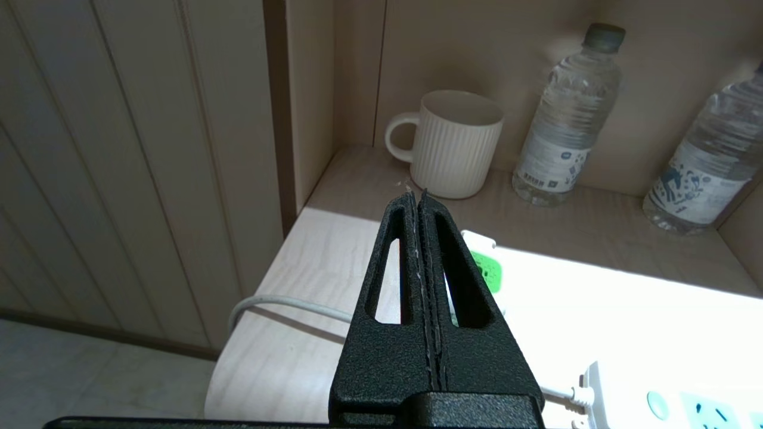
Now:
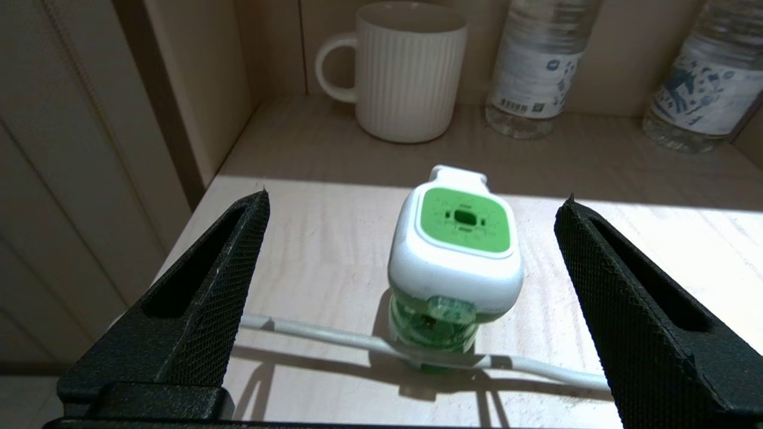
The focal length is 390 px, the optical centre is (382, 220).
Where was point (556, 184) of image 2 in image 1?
[558, 246]
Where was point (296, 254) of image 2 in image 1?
[359, 273]
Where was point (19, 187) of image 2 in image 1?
[136, 185]
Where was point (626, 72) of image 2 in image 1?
[632, 161]
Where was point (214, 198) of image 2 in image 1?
[303, 224]
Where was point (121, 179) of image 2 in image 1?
[214, 189]
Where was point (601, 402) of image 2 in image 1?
[554, 404]
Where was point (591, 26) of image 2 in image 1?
[598, 130]
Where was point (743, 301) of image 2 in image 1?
[680, 355]
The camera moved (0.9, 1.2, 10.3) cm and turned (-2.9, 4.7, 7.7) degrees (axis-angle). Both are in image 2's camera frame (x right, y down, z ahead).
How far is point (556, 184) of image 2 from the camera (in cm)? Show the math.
Same point in image 1: (558, 246)
Lens distortion: small
Corrected for the turn = (558, 246) rotated by (2.9, -4.7, -7.7) degrees = (521, 205)
Disparity in x = 521 - 556 = -35 px
Pixels from centre = 521 - 382 = 139 px
Depth = (focal length * move right - pixels from centre * move ahead) / disparity = (390 * 0.9 - 139 * 10.3) / (-35) = (351 - 1431.7) / (-35) = -1080.7 / (-35) = 30.9 cm
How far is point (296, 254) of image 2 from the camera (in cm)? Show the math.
Same point in image 1: (359, 273)
Lens distortion: small
Corrected for the turn = (359, 273) rotated by (2.9, -4.7, -7.7) degrees = (333, 258)
Disparity in x = 333 - 296 = 37 px
Pixels from centre = 333 - 382 = -49 px
Depth = (focal length * move right - pixels from centre * move ahead) / disparity = (390 * 0.9 - (-49) * 10.3) / 37 = (351 - (-504.7)) / 37 = 855.7 / 37 = 23.1 cm
